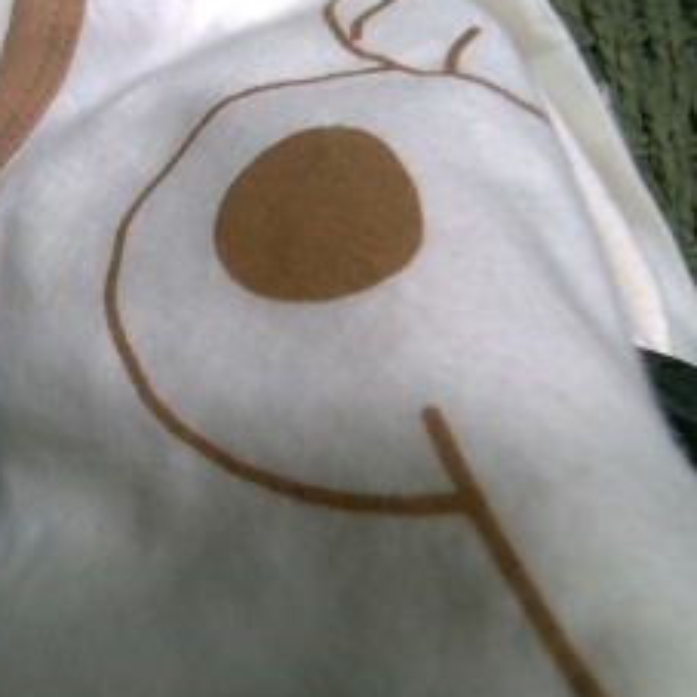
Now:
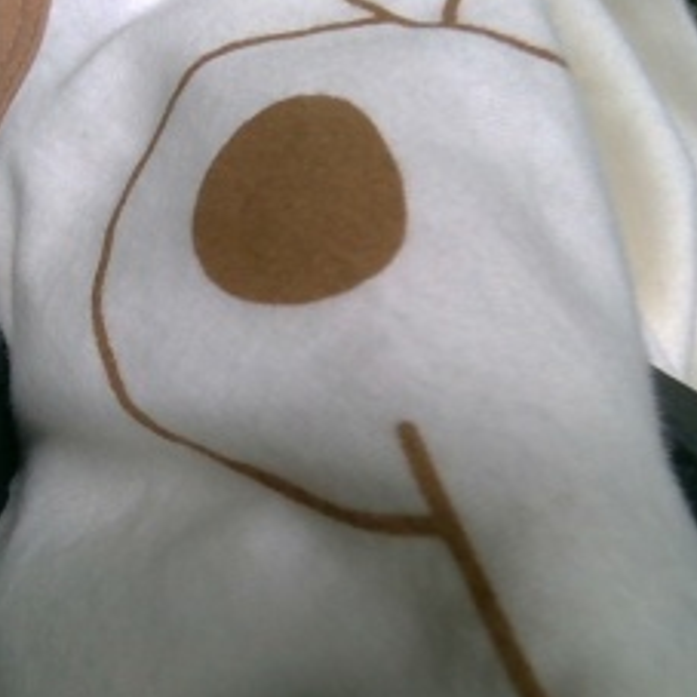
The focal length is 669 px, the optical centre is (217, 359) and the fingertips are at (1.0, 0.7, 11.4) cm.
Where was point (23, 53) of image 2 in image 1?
[48, 83]
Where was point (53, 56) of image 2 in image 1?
[77, 90]
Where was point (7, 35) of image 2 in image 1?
[33, 62]
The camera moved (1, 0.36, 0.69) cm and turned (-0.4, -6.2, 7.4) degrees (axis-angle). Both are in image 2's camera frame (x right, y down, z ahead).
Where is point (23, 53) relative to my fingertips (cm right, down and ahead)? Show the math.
In image 1: (48, 83)
Lens distortion: small
Without the rotation = (48, 83) rotated by (0.4, 6.2, -7.4) degrees = (89, 103)
Disparity in x = 89 - 23 = 66 px
Pixels from centre = 89 - 217 = -128 px
Depth = (focal length * move right - pixels from centre * move ahead) / disparity = (669 * 1 - (-128) * 0.69) / 66 = (669 - (-88.32)) / 66 = 757.32 / 66 = 11.5 cm
Right of the camera = (x - centre x) * depth / focal length = (23 - 217) * 11.5 / 669 = -3.3 cm
Down from the camera = (y - centre y) * depth / focal length = (53 - 359) * 11.5 / 669 = -5.3 cm
From the fingertips = (right, down, depth) - fingertips = (-3.3, -5.3, 11.5) - (1.0, 0.7, 11.4) = (-4.3, -6.0, 0.1) cm
Would the fingertips close on that exact spot? no
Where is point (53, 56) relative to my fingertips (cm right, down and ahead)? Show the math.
In image 1: (77, 90)
Lens distortion: small
Without the rotation = (77, 90) rotated by (0.4, 6.2, -7.4) degrees = (118, 105)
Disparity in x = 118 - 53 = 65 px
Pixels from centre = 118 - 217 = -99 px
Depth = (focal length * move right - pixels from centre * move ahead) / disparity = (669 * 1 - (-99) * 0.69) / 65 = (669 - (-68.31)) / 65 = 737.31 / 65 = 11.3 cm
Right of the camera = (x - centre x) * depth / focal length = (53 - 217) * 11.3 / 669 = -2.8 cm
Down from the camera = (y - centre y) * depth / focal length = (56 - 359) * 11.3 / 669 = -5.1 cm
From the fingertips = (right, down, depth) - fingertips = (-2.8, -5.1, 11.3) - (1.0, 0.7, 11.4) = (-3.8, -5.8, -0.1) cm
Would the fingertips close on that exact spot? no
